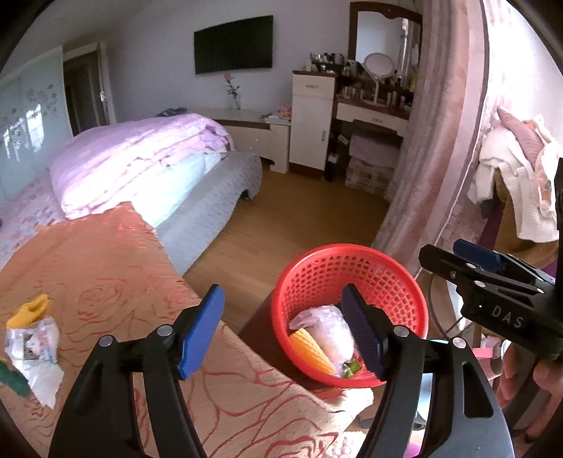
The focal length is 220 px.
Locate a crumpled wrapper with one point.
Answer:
(33, 352)

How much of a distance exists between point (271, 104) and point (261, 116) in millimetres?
228

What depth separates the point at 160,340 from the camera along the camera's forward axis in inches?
2.54

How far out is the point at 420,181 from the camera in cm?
55.6

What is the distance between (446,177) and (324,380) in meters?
0.600

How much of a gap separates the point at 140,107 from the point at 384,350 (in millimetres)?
3728

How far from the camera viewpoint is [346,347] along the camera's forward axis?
0.887ft

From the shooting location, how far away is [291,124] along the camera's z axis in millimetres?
1381

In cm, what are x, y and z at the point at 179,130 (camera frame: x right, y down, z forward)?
(-44.9, -46.1, 80.5)

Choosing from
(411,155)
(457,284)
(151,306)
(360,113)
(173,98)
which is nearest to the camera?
(457,284)

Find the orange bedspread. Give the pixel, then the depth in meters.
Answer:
[106, 264], 0.211 meters

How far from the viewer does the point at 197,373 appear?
14.0cm

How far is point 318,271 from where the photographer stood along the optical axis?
329mm

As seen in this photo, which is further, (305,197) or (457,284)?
(305,197)

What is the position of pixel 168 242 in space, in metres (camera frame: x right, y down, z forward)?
(-0.442, 0.029, 0.765)

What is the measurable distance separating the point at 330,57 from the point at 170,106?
206.6 cm

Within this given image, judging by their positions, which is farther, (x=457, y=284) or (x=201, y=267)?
(x=201, y=267)

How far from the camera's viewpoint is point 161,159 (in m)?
0.757

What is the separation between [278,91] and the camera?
159.6 centimetres

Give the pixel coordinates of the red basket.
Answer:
[352, 278]
